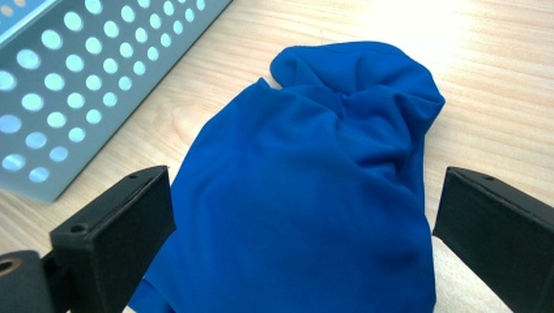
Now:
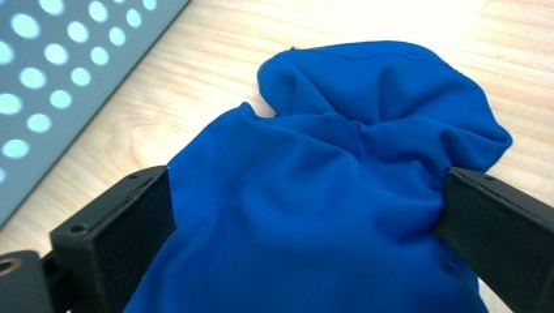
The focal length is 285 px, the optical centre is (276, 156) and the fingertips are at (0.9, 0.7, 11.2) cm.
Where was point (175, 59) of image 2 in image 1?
[206, 58]
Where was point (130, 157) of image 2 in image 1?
[172, 127]
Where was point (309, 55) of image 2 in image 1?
[308, 50]
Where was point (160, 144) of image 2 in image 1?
[194, 118]
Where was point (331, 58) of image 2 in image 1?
[323, 51]
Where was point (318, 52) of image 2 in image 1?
[314, 48]
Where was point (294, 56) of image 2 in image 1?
[297, 51]
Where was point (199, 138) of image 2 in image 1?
[227, 107]
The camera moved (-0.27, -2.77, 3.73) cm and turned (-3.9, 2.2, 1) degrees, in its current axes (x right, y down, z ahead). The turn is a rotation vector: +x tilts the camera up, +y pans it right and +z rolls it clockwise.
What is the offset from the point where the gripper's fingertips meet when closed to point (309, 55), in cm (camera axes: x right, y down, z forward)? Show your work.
In image 1: (308, 50)
Lens distortion: small
With the camera's turn undone = (308, 50) rotated by (3.9, -2.2, -1) degrees = (296, 27)
Shift in y = 27 - 55 = -28 px
Pixels from centre = 27 - 156 = -129 px
Depth = (focal length * move down - pixels from centre * move ahead) / shift = (285 * (-2.77) - (-129) * 3.73) / (-28) = (-789.45 - (-481.17)) / (-28) = -308.28 / (-28) = 11.0 cm
Right of the camera = (x - centre x) * depth / focal length = (309 - 276) * 11.0 / 285 = 1.3 cm
Down from the camera = (y - centre y) * depth / focal length = (55 - 156) * 11.0 / 285 = -3.9 cm
Offset = (right, down, depth) - fingertips = (1.3, -3.9, 11.0) - (0.9, 0.7, 11.2) = (0.4, -4.6, -0.2) cm
Between the fingers? no
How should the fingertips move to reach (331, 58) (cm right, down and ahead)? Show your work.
In image 1: (323, 51)
Lens distortion: small
With the camera's turn undone = (323, 51) rotated by (3.9, -2.2, -1) degrees = (311, 28)
Shift in y = 28 - 58 = -30 px
Pixels from centre = 28 - 156 = -128 px
Depth = (focal length * move down - pixels from centre * move ahead) / shift = (285 * (-2.77) - (-128) * 3.73) / (-30) = (-789.45 - (-477.44)) / (-30) = -312.01 / (-30) = 10.4 cm
Right of the camera = (x - centre x) * depth / focal length = (331 - 276) * 10.4 / 285 = 2.0 cm
Down from the camera = (y - centre y) * depth / focal length = (58 - 156) * 10.4 / 285 = -3.6 cm
Offset = (right, down, depth) - fingertips = (2.0, -3.6, 10.4) - (0.9, 0.7, 11.2) = (1.1, -4.3, -0.8) cm
Between the fingers? no
